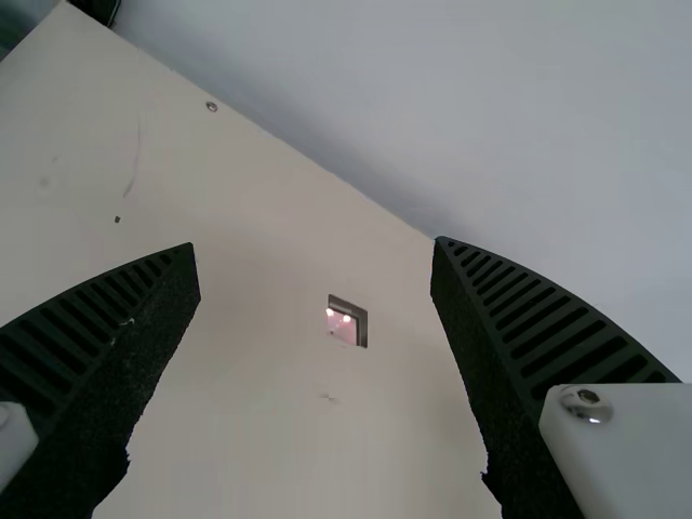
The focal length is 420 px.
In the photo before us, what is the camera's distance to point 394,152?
2.040 feet

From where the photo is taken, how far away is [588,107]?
0.547 metres

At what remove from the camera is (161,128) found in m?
0.433

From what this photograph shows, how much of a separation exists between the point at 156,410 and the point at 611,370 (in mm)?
322

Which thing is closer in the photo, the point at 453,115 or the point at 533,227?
the point at 453,115

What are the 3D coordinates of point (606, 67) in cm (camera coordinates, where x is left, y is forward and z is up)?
(-31.8, 51.1, 22.7)

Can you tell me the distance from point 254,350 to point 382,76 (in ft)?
1.218

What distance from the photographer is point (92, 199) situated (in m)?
0.352

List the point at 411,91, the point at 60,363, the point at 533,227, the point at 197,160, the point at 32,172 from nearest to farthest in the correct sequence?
the point at 60,363 → the point at 32,172 → the point at 197,160 → the point at 411,91 → the point at 533,227

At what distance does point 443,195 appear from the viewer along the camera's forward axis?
2.216ft

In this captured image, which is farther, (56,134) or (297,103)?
(297,103)

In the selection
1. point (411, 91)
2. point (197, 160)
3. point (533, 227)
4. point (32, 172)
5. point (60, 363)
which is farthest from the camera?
point (533, 227)

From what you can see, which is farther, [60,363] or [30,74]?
[30,74]

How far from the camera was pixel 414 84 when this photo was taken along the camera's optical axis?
0.545 metres

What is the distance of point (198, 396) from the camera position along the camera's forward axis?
1.128ft

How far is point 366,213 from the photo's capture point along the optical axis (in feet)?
2.022

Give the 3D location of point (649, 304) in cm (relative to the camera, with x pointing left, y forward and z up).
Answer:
(-59.4, 81.8, -10.2)

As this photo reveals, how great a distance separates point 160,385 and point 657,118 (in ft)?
2.166

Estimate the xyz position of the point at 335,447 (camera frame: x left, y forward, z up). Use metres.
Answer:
(0.010, 0.410, -0.190)

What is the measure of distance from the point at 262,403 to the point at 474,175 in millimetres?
456

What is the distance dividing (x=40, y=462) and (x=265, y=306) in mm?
365

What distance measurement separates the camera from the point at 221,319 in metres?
0.388

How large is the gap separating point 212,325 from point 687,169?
66.9cm
